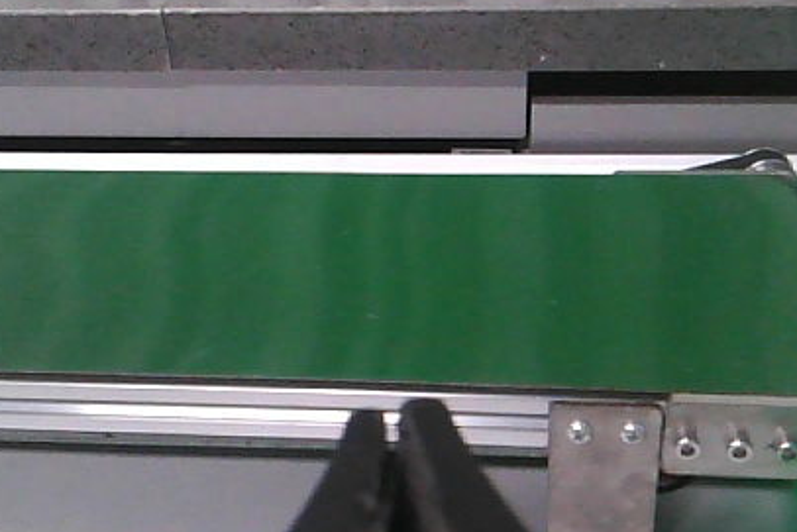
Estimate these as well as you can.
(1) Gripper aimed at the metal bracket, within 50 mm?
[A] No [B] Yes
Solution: A
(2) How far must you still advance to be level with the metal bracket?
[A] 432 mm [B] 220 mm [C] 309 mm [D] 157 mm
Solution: D
